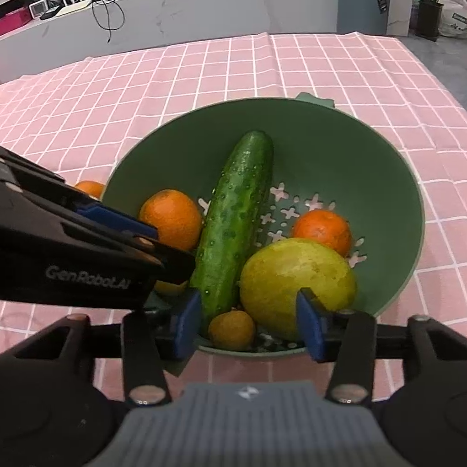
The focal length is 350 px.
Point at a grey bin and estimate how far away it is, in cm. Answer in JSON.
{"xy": [364, 0], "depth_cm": 114.7}
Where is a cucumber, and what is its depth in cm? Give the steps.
Location: (236, 222)
Opposite edges: (203, 223), (257, 238)
Apparent span = √((257 − 203)² + (238 − 223)²) = 56 px
Real span ≈ 3.7 cm
Depth = focal length × real span ÷ apparent span = 350 × 3.7 ÷ 56 = 23.1 cm
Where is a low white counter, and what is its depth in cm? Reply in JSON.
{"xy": [186, 12], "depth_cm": 136.5}
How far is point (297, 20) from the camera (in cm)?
140.6
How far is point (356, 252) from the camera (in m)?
0.229
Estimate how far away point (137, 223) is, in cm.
18.4
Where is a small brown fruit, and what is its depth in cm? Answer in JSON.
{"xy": [232, 330], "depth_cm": 18.2}
